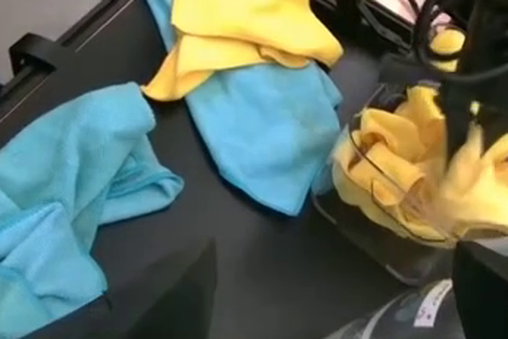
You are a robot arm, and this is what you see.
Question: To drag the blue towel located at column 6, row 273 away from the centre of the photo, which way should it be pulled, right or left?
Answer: left

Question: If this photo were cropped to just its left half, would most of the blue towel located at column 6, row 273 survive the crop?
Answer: yes

